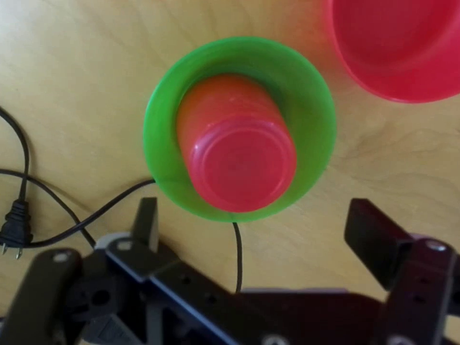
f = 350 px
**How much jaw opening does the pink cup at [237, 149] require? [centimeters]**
Something like 5.6 centimeters.

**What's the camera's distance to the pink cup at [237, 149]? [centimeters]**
Around 17.8 centimeters.

